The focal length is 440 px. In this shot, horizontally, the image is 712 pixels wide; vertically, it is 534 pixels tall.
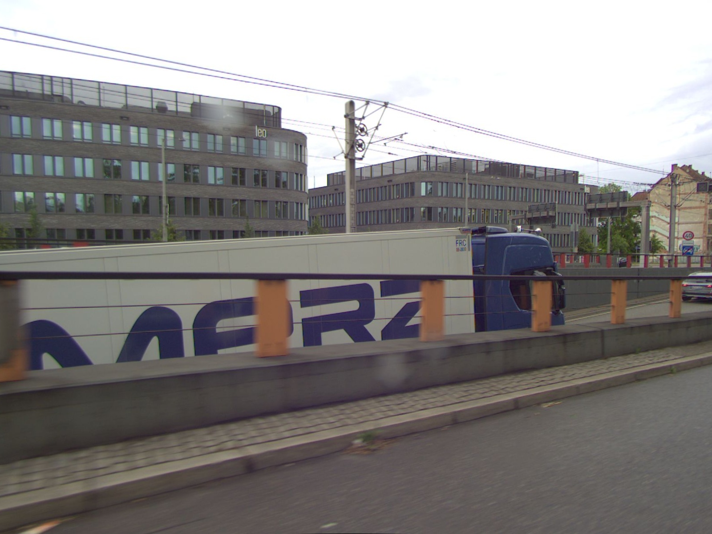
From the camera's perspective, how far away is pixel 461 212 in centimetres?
6805

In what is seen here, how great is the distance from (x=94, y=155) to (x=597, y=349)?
52.5 meters

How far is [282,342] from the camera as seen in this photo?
4.14 m

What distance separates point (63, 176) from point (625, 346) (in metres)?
53.1

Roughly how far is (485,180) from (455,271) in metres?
66.4

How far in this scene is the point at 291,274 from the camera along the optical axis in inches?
228

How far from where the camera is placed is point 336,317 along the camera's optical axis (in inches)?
241

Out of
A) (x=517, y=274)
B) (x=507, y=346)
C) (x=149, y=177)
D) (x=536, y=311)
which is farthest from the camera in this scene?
(x=149, y=177)

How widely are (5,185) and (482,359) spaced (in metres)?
54.3

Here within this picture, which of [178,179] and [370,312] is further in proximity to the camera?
[178,179]

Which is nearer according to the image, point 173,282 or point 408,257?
point 173,282

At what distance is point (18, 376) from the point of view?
3097 millimetres

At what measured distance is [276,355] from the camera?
4128 mm

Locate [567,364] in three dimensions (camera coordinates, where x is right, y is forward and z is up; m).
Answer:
(3.05, 6.32, -1.35)

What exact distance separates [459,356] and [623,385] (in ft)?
8.56

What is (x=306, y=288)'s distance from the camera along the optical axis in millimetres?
5923

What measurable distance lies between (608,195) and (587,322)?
3435cm

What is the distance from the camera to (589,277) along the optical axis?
2265cm

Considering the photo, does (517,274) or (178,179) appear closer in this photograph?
(517,274)

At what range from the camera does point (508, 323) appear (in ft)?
27.2

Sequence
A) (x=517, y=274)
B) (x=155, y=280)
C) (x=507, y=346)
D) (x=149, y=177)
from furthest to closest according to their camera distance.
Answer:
(x=149, y=177) > (x=517, y=274) > (x=507, y=346) > (x=155, y=280)

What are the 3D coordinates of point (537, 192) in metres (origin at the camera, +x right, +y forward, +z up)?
(30.94, 74.87, 12.25)

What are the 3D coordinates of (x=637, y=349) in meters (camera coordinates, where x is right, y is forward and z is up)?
(4.72, 7.35, -1.33)
